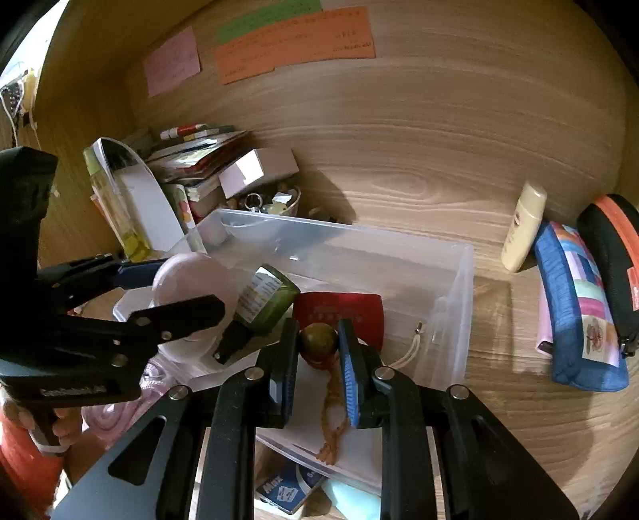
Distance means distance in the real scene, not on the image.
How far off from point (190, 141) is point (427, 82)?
295 millimetres

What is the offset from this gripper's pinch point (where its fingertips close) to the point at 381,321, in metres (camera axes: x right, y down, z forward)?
(0.051, 0.007, 0.058)

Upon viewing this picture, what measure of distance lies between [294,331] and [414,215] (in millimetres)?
237

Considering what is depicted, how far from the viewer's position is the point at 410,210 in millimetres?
280

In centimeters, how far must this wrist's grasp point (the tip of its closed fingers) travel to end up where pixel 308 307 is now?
7.2

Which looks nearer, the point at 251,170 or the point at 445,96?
the point at 445,96

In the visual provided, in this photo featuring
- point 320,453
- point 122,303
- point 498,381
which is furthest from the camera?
point 122,303

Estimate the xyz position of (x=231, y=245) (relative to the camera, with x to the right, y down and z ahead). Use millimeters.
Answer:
(-103, -25, 290)

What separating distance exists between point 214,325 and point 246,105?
281 millimetres

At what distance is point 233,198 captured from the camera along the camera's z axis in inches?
11.12

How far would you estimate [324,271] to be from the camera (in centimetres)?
24.6

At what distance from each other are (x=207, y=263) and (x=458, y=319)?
15.7 cm

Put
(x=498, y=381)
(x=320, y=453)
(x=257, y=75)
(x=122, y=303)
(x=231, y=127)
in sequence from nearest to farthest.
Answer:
(x=320, y=453)
(x=498, y=381)
(x=122, y=303)
(x=257, y=75)
(x=231, y=127)

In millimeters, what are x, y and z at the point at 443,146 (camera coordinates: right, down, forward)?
(134, -125, 213)

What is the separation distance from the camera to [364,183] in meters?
0.283

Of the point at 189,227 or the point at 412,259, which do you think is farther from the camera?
the point at 189,227

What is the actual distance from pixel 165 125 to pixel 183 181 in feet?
0.638

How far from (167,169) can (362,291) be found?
26.4 cm

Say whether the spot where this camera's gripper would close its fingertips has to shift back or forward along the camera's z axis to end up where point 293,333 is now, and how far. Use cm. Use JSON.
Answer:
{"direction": "back", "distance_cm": 2.4}

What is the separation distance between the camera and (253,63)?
21.9cm

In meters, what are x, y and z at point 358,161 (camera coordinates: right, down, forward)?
(0.049, -0.122, 0.267)

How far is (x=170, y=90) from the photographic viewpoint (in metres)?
0.273

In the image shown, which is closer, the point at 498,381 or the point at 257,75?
the point at 498,381

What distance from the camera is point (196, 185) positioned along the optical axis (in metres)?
0.262

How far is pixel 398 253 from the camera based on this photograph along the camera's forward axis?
7.28 inches

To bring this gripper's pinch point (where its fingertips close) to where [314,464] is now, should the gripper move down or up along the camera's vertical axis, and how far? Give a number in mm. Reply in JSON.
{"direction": "down", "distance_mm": 44}

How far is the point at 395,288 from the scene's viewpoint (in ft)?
0.702
